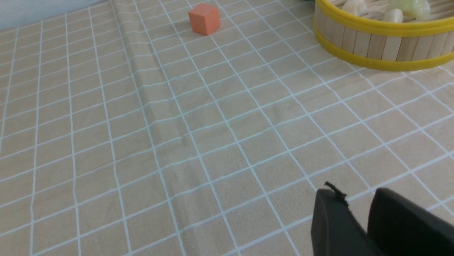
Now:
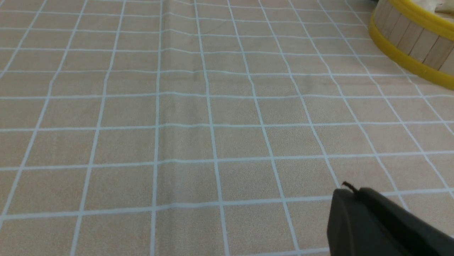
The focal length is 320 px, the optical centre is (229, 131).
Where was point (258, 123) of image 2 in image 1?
[246, 166]
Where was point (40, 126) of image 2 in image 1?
[80, 233]
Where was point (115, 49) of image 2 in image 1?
[112, 139]
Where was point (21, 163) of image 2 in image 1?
out of view
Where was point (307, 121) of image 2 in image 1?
[284, 149]
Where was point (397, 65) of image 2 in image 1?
[347, 64]
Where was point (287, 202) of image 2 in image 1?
[287, 230]
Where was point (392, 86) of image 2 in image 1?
[346, 87]
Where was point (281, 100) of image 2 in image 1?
[259, 137]
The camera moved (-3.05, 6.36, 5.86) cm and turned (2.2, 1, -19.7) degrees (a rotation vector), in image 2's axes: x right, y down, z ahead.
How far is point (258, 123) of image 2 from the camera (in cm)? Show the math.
Same point in image 1: (246, 166)
Lens distortion: small
Corrected for the turn = (246, 166) rotated by (-2.2, -1, 19.7) degrees = (226, 181)
Shift in y = 181 - 123 = 58 px
Pixels from centre = 181 - 131 = 50 px
Depth = (focal length · move down - pixels from centre · move ahead) / shift = (320 · 6.36 - 50 · 5.86) / 58 = (2035.2 - 293) / 58 = 1742.2 / 58 = 30.0 cm
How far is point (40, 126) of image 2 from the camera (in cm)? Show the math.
Same point in image 1: (80, 233)
Lens distortion: small
Corrected for the turn = (80, 233) rotated by (-2.2, -1, 19.7) degrees = (43, 189)
Shift in y = 189 - 126 = 63 px
Pixels from centre = 189 - 131 = 58 px
Depth = (focal length · move down - pixels from centre · move ahead) / shift = (320 · 6.36 - 58 · 5.86) / 63 = (2035.2 - 339.88) / 63 = 1695.32 / 63 = 26.9 cm
